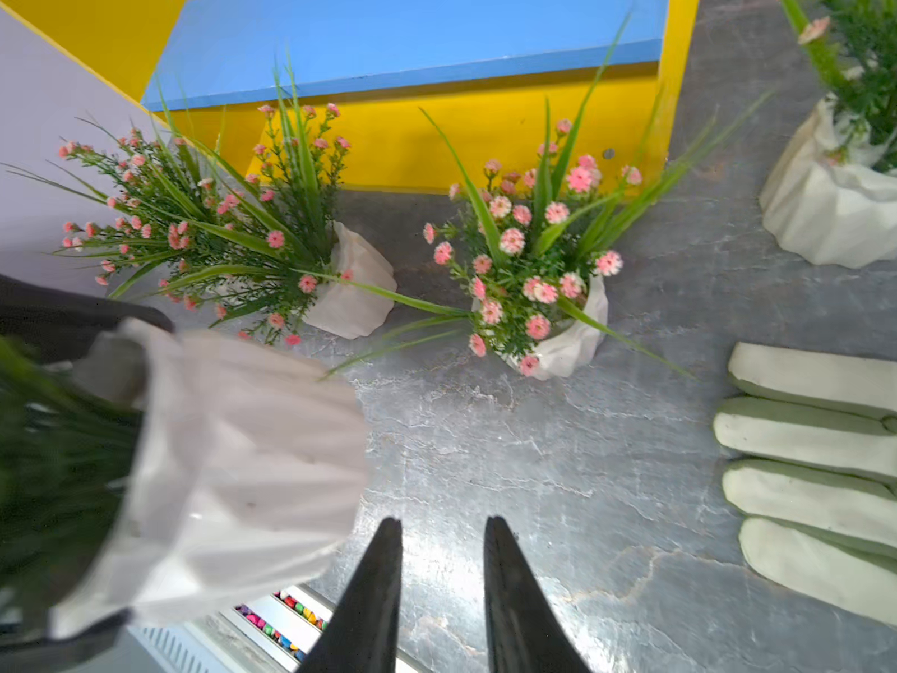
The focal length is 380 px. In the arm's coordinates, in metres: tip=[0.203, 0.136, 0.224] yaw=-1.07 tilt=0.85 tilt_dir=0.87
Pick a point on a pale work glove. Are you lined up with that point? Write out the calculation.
Pale work glove: pixel (828, 465)
Going straight down, the gripper lands at: (549, 488)
Error right in the image ~ 0.161 m
Error up in the image ~ 0.017 m
Image right, in the arm's axes = (cos(yaw), sin(yaw)) = (cos(-1.07), sin(-1.07)) = (0.480, -0.877)
Image up, in the arm's axes = (-sin(yaw), cos(yaw)) = (0.877, 0.480)
Move = error right * image right + error up * image up = 0.161 * (0.480, -0.877) + 0.017 * (0.877, 0.480) = (0.092, -0.133) m
Target = tip + move = (0.203, 0.136) + (0.092, -0.133) = (0.295, 0.003) m
Length of the move = sqrt(0.092**2 + (-0.133)**2) = 0.162 m
Lined up (within 0.02 m)? 0.162 >= 0.02, so no
